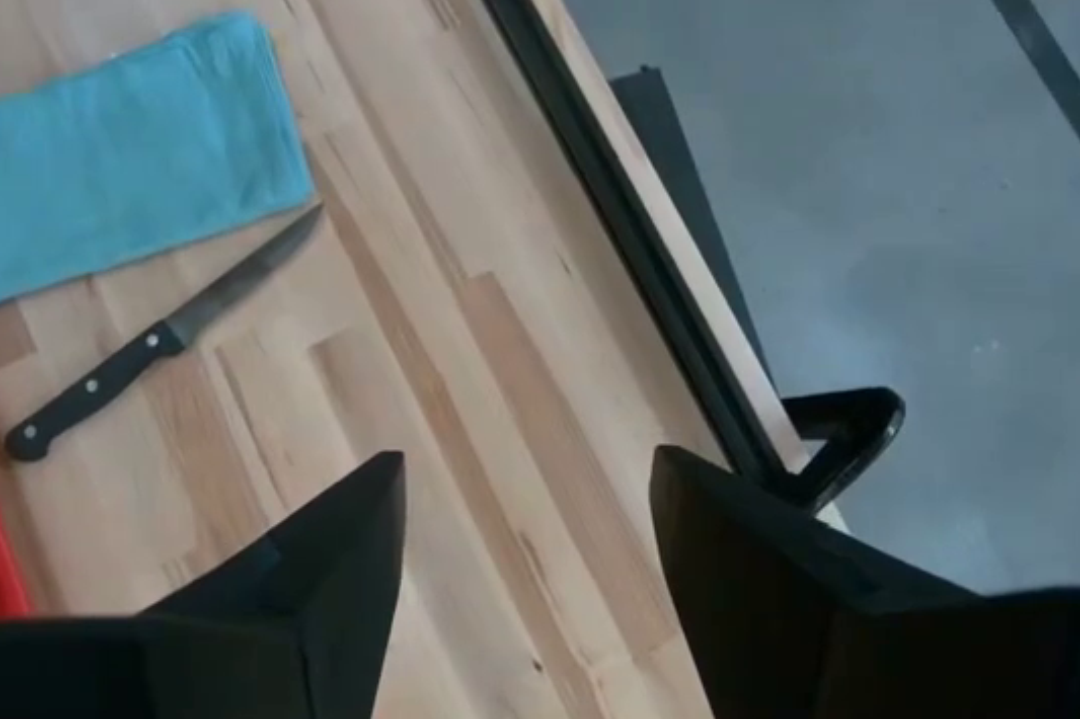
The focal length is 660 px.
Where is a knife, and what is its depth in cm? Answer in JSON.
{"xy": [165, 339], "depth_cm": 35.5}
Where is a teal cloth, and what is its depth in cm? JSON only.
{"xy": [49, 185], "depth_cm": 36.9}
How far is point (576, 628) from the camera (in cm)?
35.1
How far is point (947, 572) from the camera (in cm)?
118.2
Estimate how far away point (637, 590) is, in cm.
35.5
